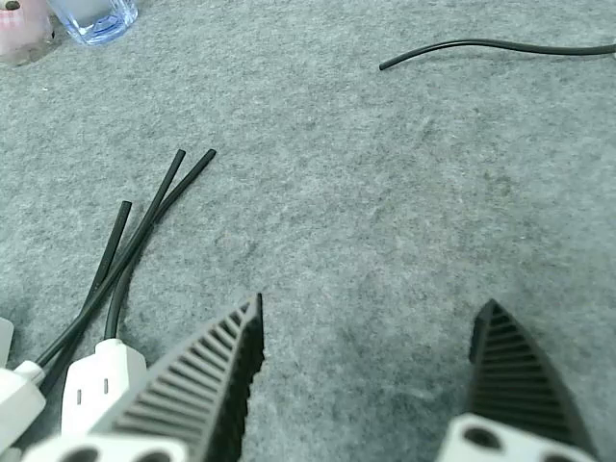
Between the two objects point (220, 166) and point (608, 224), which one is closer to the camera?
point (608, 224)

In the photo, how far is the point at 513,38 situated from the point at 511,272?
15.1 centimetres

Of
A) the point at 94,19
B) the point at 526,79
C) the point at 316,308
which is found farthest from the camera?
the point at 94,19

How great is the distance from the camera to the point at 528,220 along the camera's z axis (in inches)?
7.40

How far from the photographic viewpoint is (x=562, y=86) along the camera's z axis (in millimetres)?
224

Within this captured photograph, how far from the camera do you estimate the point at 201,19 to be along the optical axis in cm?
32.8

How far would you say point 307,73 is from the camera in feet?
0.886

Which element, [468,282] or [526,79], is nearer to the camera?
[468,282]

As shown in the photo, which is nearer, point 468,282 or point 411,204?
point 468,282

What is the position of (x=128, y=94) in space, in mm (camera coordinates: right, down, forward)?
(-121, -94, 297)

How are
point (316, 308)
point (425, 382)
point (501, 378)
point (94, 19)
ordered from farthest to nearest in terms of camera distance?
point (94, 19) → point (316, 308) → point (425, 382) → point (501, 378)

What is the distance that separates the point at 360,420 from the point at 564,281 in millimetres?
96

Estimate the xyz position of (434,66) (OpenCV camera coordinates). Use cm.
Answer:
(7.4, -9.5, 25.0)

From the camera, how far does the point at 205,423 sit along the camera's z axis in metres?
0.080

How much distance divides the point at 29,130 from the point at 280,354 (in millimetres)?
249

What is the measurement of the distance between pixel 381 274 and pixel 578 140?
11.5 cm

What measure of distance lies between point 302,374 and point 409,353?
43mm

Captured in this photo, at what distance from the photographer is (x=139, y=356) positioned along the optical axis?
18.6cm

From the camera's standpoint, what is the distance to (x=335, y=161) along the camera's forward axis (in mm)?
228

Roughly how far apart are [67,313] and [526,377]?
0.204m

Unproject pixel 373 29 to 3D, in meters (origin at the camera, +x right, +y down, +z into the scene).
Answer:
(0.043, -0.131, 0.279)

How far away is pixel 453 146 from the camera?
0.217m

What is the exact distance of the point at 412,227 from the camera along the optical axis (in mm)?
198
